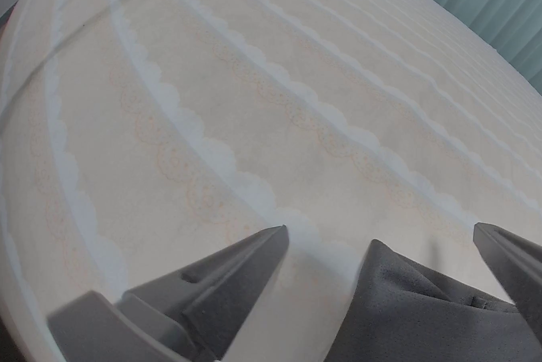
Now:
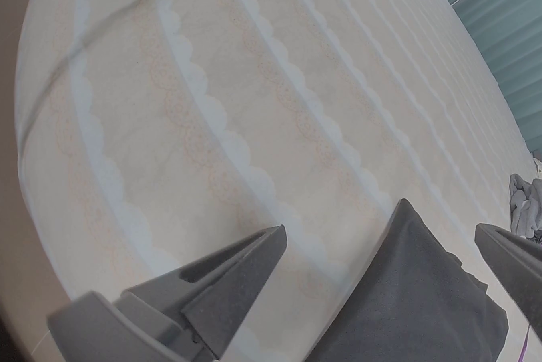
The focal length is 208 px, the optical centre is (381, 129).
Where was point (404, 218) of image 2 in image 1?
[382, 283]
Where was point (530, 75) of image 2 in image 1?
[526, 32]
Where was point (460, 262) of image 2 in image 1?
hidden
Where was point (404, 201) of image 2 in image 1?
[378, 248]
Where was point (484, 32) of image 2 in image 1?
[463, 5]
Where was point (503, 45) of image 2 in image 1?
[487, 11]
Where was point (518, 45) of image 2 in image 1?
[502, 5]
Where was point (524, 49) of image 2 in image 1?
[510, 7]
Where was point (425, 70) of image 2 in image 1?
[392, 46]
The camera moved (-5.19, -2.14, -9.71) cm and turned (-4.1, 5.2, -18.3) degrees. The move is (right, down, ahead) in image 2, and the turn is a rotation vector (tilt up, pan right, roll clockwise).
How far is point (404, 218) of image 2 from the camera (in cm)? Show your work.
Same point in image 1: (382, 283)
Lens distortion: too large to triangulate
Depth by eye ≈ 18.7 cm
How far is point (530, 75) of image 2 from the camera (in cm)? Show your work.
Same point in image 1: (526, 32)
Lens distortion: too large to triangulate
Depth by eye ≈ 126.5 cm
